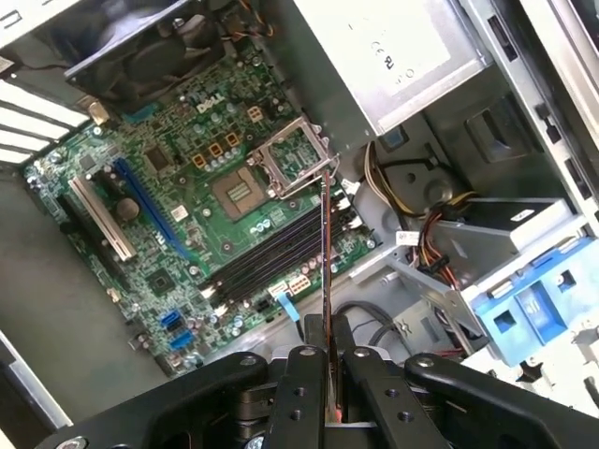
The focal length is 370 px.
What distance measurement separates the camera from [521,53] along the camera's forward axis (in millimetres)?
204

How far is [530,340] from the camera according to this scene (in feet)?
0.714

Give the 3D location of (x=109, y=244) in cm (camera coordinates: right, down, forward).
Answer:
(-17.6, 1.4, 33.9)

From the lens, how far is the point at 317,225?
13.93 inches

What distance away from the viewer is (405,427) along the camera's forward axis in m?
0.077

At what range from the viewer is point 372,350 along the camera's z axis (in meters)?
0.124

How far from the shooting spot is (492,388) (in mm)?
96

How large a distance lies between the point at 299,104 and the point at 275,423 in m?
0.320

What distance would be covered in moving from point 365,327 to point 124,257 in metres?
0.246

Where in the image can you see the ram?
(325, 244)

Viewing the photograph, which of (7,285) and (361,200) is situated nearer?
(7,285)

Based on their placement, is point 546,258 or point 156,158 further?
point 156,158

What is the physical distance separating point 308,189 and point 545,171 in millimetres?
193

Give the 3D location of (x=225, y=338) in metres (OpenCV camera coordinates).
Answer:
(-0.074, 0.108, 0.364)

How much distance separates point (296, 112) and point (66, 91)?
187mm

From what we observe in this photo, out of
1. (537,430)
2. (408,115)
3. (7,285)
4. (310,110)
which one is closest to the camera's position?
(537,430)

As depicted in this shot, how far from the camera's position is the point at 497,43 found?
0.668 feet

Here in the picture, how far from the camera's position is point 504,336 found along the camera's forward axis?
21.7 cm
